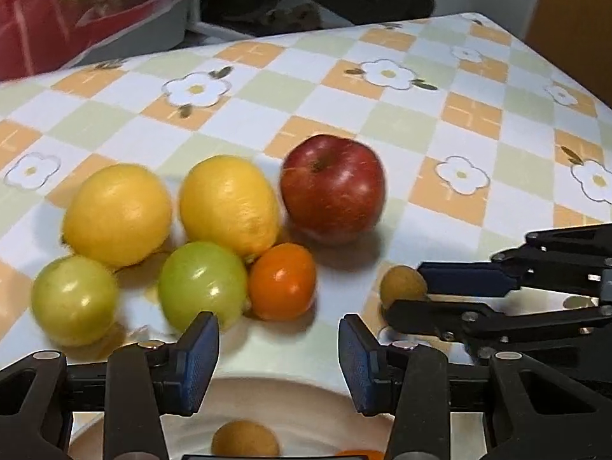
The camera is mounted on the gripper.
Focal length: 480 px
[request] Compute the position of the red apple relative to the camera in cm. Axis convention: x right, y down, z forward.
[reply] 3.1, -1.7, 25.1
